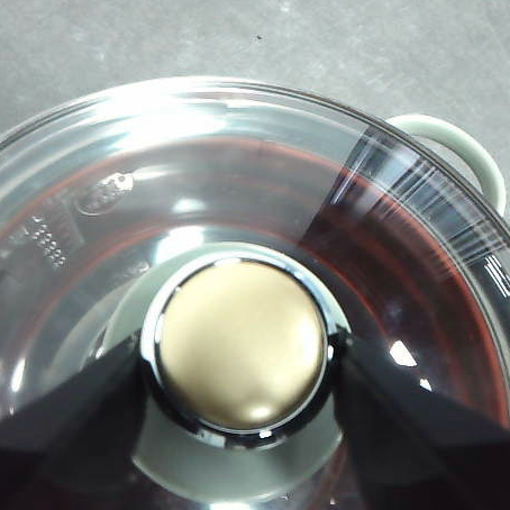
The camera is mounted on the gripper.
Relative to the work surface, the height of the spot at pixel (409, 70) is 0.0 centimetres.
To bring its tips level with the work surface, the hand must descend 17.5 centimetres.
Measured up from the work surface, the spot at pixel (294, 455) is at 18.0 centimetres.
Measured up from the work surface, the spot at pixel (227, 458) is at 18.2 centimetres.
